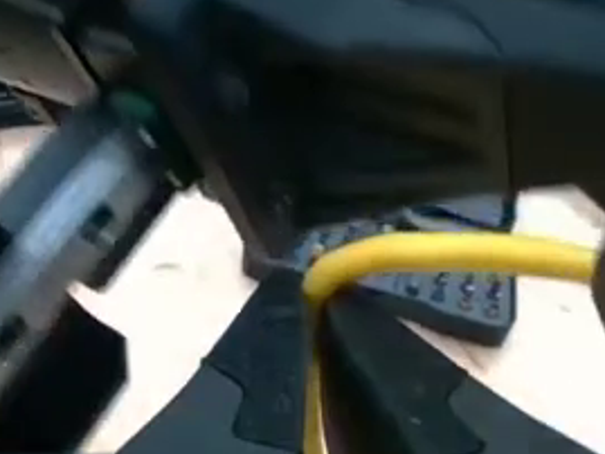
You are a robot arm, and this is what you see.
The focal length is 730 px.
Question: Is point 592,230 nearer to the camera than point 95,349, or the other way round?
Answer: point 95,349

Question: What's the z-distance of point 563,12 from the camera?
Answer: about 9.1 centimetres

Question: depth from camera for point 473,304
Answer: about 42.2 centimetres

